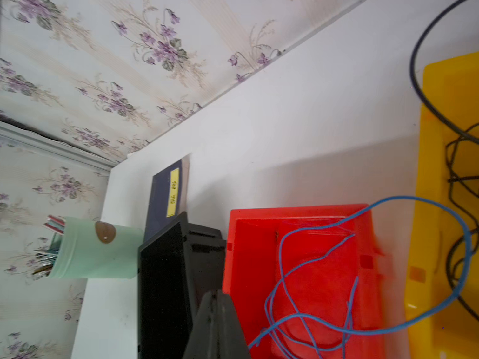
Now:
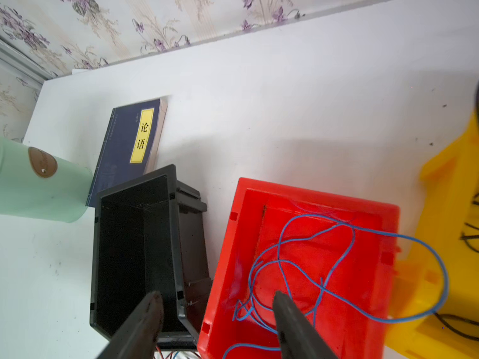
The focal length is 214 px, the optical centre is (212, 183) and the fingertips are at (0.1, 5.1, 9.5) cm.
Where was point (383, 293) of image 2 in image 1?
[369, 302]
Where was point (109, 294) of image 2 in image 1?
[153, 336]
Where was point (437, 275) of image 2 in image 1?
[424, 272]
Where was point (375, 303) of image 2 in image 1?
[364, 315]
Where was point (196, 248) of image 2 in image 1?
[217, 283]
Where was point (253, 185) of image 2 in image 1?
[243, 214]
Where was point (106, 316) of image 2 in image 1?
[151, 357]
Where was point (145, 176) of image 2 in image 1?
[167, 226]
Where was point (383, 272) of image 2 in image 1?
[365, 278]
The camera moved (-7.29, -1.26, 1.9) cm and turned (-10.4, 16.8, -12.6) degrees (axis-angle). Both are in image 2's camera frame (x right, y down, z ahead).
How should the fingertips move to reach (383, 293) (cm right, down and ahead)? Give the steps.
Same point in image 1: (369, 302)
Lens distortion: small
With the camera's turn undone = (369, 302) rotated by (10.4, -16.8, 12.6) degrees = (261, 263)
Shift in x = 261 - 383 = -122 px
Pixels from centre = 261 - 212 = 49 px
Depth = (focal length · move right - pixels from centre · move ahead) / shift = (214 · (-7.29) - 49 · 1.9) / (-122) = (-1560.06 - 93.1) / (-122) = -1653.16 / (-122) = 13.6 cm
Right of the camera ≈ 10.9 cm
Down from the camera ≈ 6.5 cm
Offset = (right, down, depth) - fingertips = (10.9, 6.5, 13.6) - (0.1, 5.1, 9.5) = (10.8, 1.4, 4.1) cm
Between the fingers? no
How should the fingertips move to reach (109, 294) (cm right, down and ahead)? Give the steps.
Same point in image 1: (153, 336)
Lens distortion: small
With the camera's turn undone = (153, 336) rotated by (10.4, -16.8, 12.6) degrees = (57, 278)
Shift in x = 57 - 109 = -52 px
Pixels from centre = 57 - 212 = -155 px
Depth = (focal length · move right - pixels from centre · move ahead) / shift = (214 · (-7.29) - (-155) · 1.9) / (-52) = (-1560.06 - (-294.5)) / (-52) = -1265.56 / (-52) = 24.3 cm
Right of the camera ≈ -11.8 cm
Down from the camera ≈ 11.9 cm
Offset = (right, down, depth) - fingertips = (-11.8, 11.9, 24.3) - (0.1, 5.1, 9.5) = (-11.9, 6.8, 14.8) cm
Between the fingers? no
